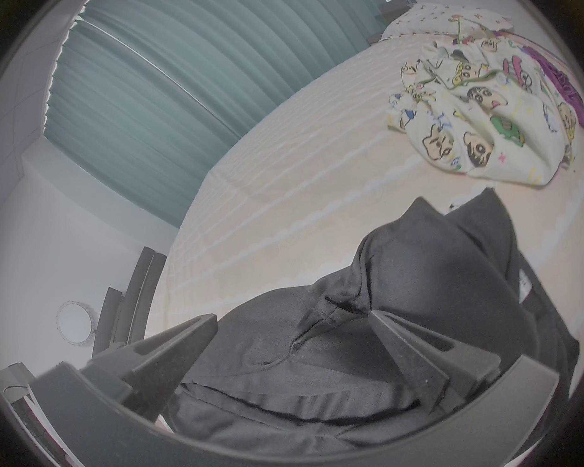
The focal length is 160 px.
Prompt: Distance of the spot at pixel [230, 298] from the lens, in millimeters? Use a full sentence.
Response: From the viewpoint of this photo, the spot at pixel [230, 298] is 238 millimeters away.

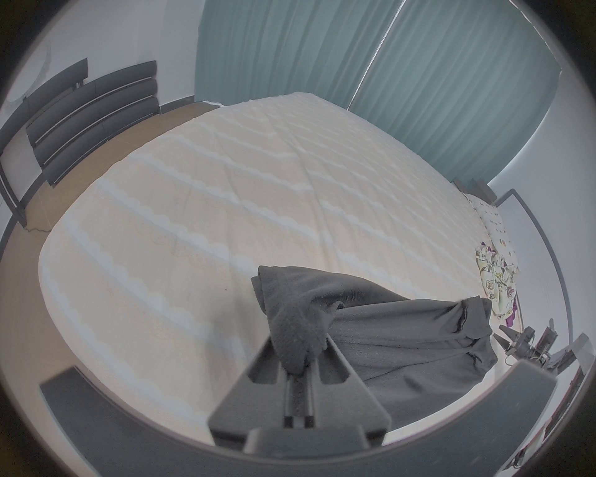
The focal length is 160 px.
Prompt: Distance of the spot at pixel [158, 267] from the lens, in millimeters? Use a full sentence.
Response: From the viewpoint of this photo, the spot at pixel [158, 267] is 133 millimeters away.

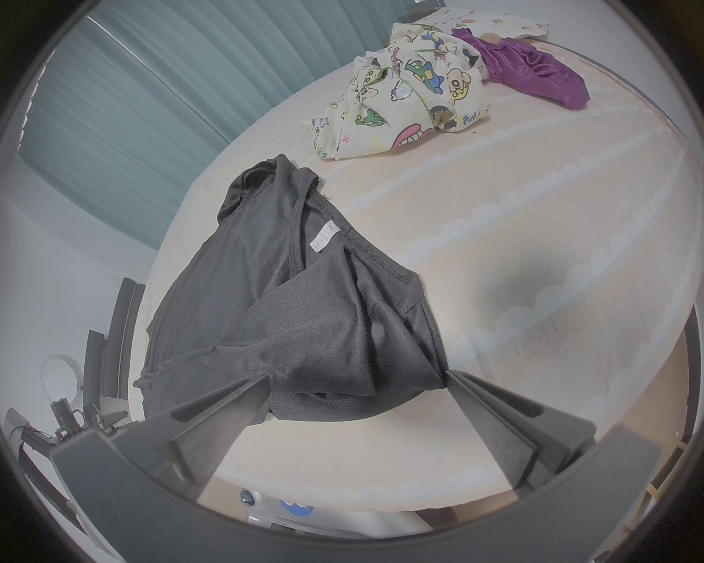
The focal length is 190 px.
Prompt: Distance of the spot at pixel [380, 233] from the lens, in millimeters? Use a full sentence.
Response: From the viewpoint of this photo, the spot at pixel [380, 233] is 154 millimeters away.

